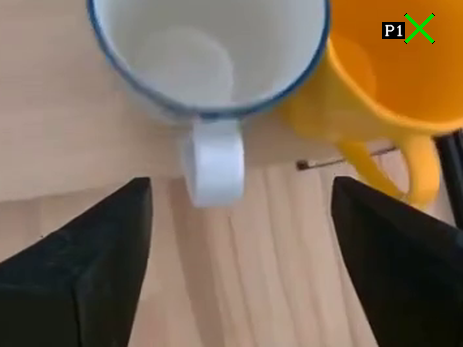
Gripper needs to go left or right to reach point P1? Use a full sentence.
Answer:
To line up with point P1, the gripper must shift right.
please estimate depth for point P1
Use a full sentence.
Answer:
The depth of point P1 is 214 millimeters.
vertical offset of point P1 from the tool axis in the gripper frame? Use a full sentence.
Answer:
Relative to where the jaws point in the wrist view, point P1 is 24 millimeters up.
